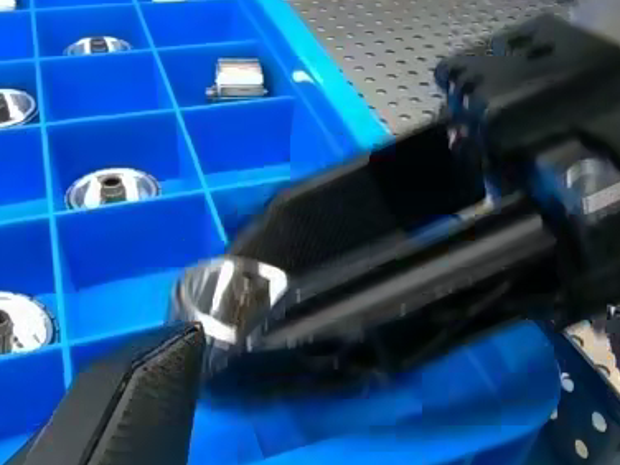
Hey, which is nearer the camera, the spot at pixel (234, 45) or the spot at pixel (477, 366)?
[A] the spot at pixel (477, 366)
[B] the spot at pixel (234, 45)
A

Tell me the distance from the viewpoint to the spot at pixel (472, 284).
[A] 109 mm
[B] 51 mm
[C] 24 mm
A

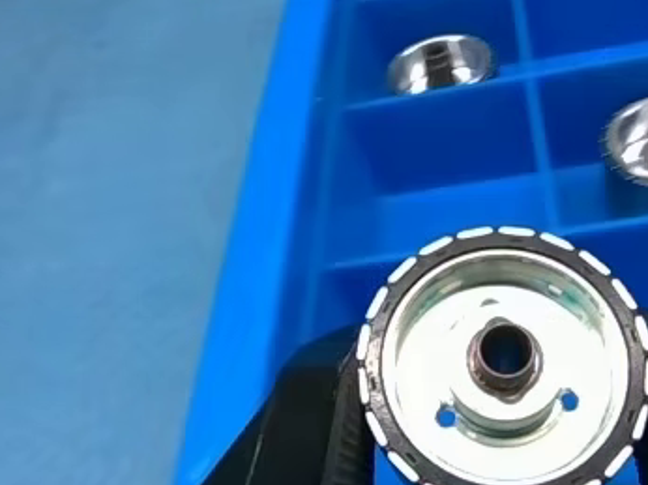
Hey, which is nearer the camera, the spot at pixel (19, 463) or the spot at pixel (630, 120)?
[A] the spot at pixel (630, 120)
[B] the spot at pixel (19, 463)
A

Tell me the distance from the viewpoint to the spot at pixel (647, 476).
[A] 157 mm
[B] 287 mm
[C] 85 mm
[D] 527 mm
C

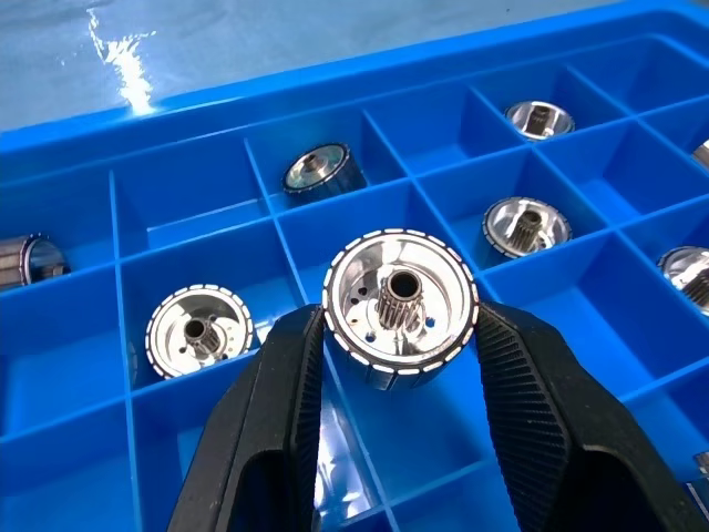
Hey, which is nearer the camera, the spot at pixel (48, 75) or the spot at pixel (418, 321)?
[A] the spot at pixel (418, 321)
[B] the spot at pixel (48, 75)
A

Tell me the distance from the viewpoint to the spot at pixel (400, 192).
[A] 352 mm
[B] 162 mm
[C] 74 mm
B

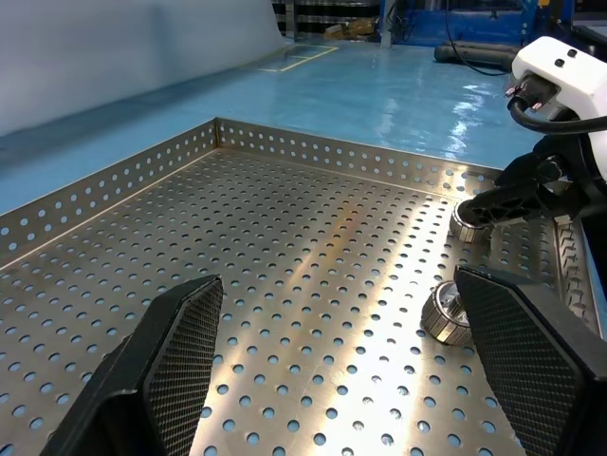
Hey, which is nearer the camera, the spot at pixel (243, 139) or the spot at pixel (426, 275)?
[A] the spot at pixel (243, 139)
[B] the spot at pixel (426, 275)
B

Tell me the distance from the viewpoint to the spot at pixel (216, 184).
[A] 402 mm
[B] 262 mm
A

